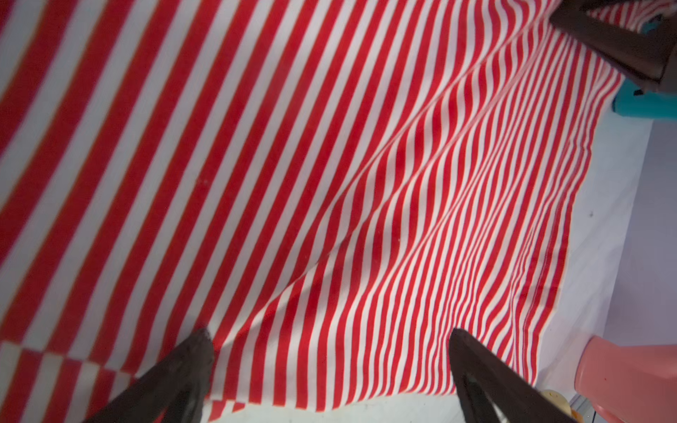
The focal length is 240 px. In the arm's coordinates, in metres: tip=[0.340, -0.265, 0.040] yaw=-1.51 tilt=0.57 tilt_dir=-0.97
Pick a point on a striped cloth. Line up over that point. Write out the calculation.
Striped cloth: at (302, 177)
Where the gripper would land: (316, 316)
Offset right in the picture ≈ -0.005 m
Offset up in the picture ≈ 0.060 m
Picture right, in the arm's axes = (cos(yaw), sin(yaw)) = (cos(-1.51), sin(-1.51)) = (0.061, -0.998)
Picture up, in the arm's axes = (-sin(yaw), cos(yaw)) = (0.998, 0.061)
Move = offset right * picture right + offset up * picture up = -0.005 * (0.061, -0.998) + 0.060 * (0.998, 0.061) = (0.060, 0.009) m
Goal = tip + move = (0.340, -0.265) + (0.060, 0.009) = (0.400, -0.256) m
Distance to move = sqrt(0.060^2 + 0.009^2) = 0.061 m
Lined up before the move (within 0.02 m)? 0.061 >= 0.02, so no
